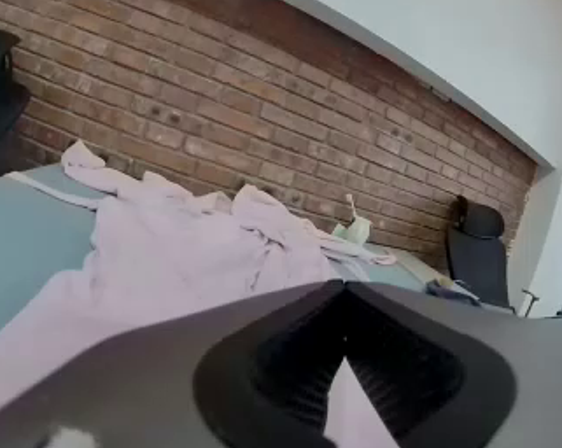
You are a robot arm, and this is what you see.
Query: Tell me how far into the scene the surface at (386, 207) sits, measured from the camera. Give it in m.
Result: 0.971
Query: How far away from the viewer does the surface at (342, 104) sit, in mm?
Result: 812
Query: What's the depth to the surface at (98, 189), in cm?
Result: 58.5
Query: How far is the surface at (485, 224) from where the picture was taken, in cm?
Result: 95.5
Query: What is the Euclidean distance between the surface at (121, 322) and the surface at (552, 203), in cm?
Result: 190.6
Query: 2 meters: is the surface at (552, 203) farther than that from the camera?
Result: no
